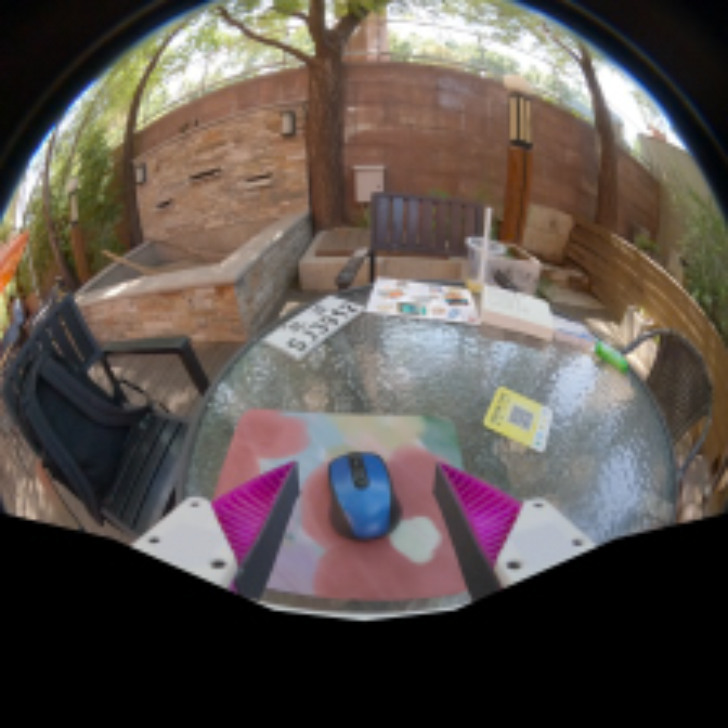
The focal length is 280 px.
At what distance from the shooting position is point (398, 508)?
0.227m

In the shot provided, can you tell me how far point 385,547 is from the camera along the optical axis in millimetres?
212

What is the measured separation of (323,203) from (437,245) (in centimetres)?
201.6

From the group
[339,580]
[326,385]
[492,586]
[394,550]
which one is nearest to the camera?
[492,586]

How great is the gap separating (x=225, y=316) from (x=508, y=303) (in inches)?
60.24

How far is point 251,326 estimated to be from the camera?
168.3 centimetres

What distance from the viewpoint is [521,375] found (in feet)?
1.250

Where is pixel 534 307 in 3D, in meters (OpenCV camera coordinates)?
(0.342, -0.112, 0.490)

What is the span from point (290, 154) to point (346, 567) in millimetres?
3276

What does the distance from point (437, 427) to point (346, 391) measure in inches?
4.82

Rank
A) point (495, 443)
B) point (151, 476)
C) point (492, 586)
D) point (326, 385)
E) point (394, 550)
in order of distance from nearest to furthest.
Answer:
1. point (492, 586)
2. point (394, 550)
3. point (495, 443)
4. point (326, 385)
5. point (151, 476)

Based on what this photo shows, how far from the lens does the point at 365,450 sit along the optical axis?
0.294 metres

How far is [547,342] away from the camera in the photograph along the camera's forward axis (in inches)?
17.43

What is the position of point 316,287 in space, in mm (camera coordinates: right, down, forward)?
(-373, -593, 2165)

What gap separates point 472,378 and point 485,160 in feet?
10.995

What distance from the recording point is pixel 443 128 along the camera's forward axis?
2.217 metres

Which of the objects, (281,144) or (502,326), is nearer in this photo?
(502,326)

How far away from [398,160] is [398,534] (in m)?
3.335

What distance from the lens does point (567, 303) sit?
2.200 meters

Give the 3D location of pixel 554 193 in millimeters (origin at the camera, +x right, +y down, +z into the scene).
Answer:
(2419, -2164, 2482)

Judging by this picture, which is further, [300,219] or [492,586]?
[300,219]

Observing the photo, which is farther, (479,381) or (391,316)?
(391,316)

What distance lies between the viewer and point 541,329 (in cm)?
44.9
